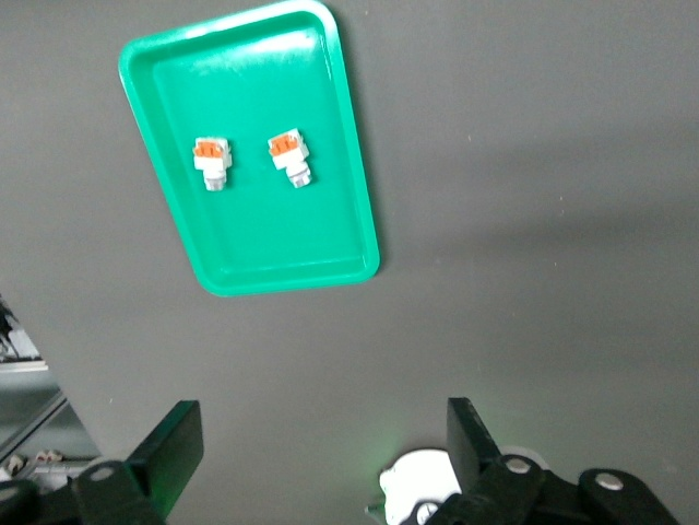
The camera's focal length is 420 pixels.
How much is the distance from point (351, 243) to the green tray seen at (328, 164)?
A) 381 mm B) 108 mm C) 716 mm D) 203 mm
B
Which one is closer up, point (233, 401) or point (474, 242)?
A) point (474, 242) B) point (233, 401)
A
Identify whichever of the green tray seen at (328, 164) and point (346, 478) lies farther from the camera.
A) the green tray seen at (328, 164) B) point (346, 478)
B
Work out how far point (233, 401) is from point (346, 478).
A) 255 mm B) 158 mm C) 414 mm
A
